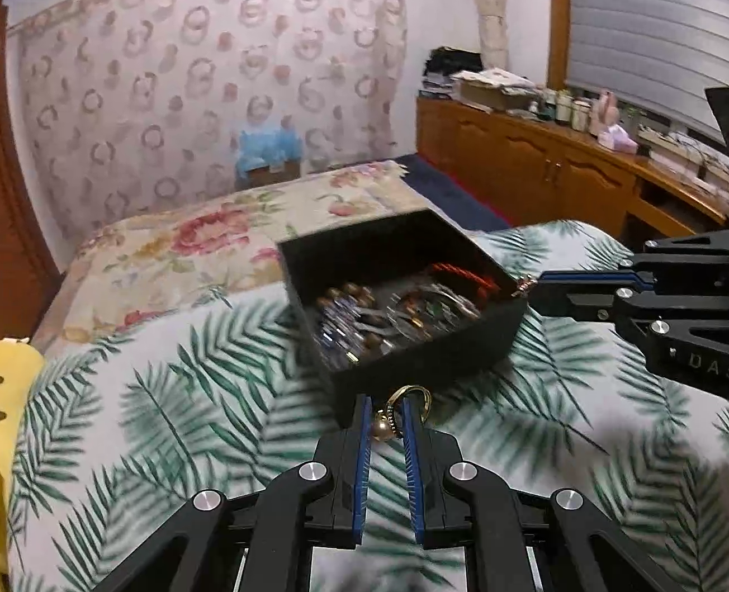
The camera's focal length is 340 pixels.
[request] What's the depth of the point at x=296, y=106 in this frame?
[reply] 70.0 in.
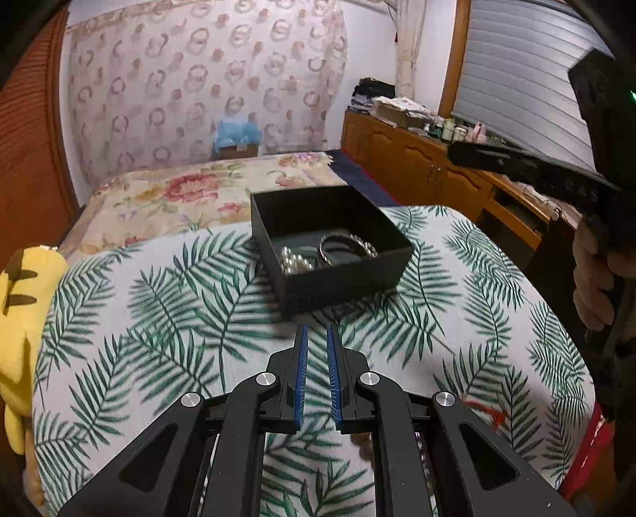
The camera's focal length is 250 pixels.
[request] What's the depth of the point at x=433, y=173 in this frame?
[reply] 52.4 in.
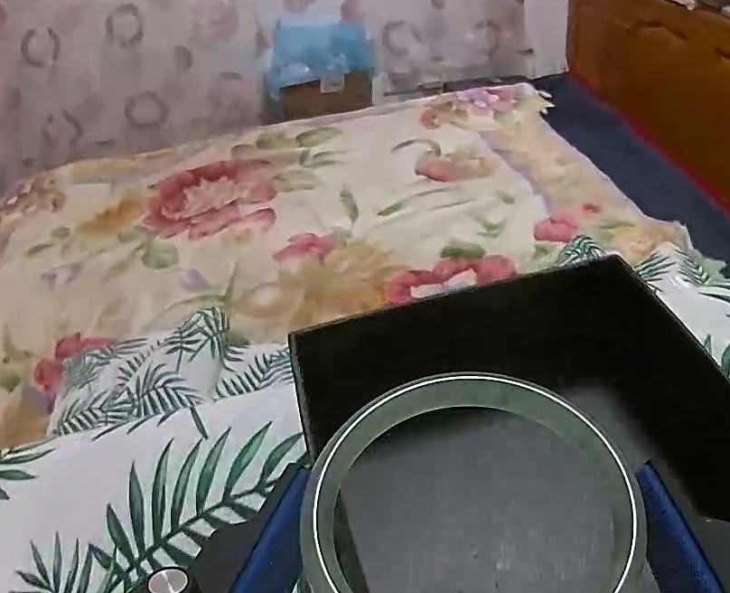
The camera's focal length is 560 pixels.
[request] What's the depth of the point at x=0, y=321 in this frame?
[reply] 30.2 in.
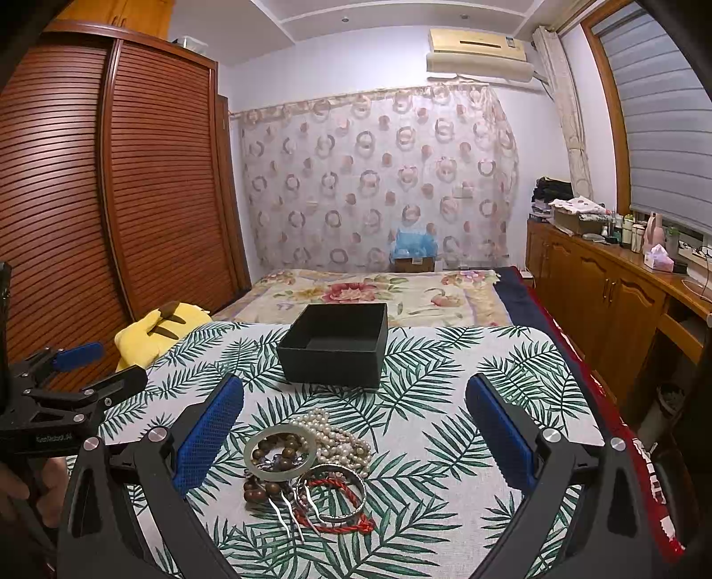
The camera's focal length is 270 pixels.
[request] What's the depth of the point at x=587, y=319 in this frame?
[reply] 44.5 in.
